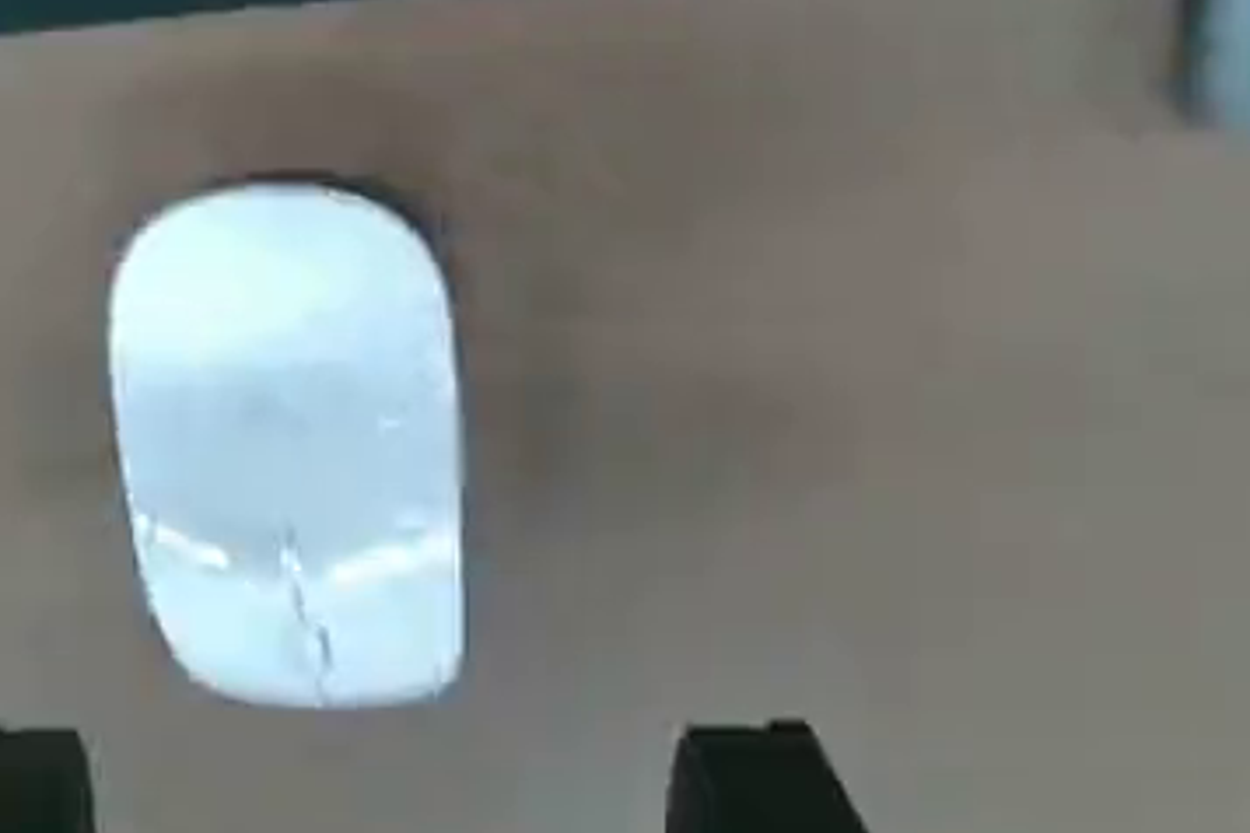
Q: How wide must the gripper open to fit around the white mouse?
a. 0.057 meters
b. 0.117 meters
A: a.
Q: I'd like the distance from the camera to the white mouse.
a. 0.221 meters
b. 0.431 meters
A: a.
